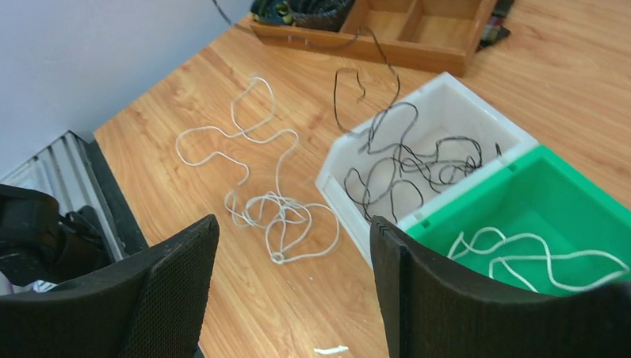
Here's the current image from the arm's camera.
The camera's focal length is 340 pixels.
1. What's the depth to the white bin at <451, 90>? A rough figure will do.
I'd say 36 centimeters.
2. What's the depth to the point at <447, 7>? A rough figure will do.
I'd say 47 centimeters.
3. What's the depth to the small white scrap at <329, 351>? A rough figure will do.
I'd say 33 centimeters.
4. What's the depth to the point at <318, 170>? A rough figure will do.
I'd say 44 centimeters.
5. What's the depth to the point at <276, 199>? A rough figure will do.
I'd say 43 centimeters.
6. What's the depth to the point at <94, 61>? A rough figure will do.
I'd say 59 centimeters.
